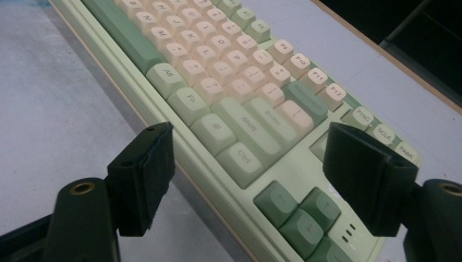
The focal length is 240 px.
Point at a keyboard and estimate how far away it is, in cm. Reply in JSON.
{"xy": [206, 73], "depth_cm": 16.0}
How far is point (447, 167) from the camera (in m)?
0.248
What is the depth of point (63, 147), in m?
0.128
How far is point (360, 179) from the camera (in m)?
0.081
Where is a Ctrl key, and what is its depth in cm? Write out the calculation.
Pixel: (238, 161)
Edge pixels: (228, 148), (254, 179)
Size in pixels = sqrt((254 - 228)^2 + (179 - 148)^2) = 40 px
Physical size ≈ 2.2 cm
Depth = focal length * physical size / size in pixels = 240 * 2.2 / 40 = 13.2 cm
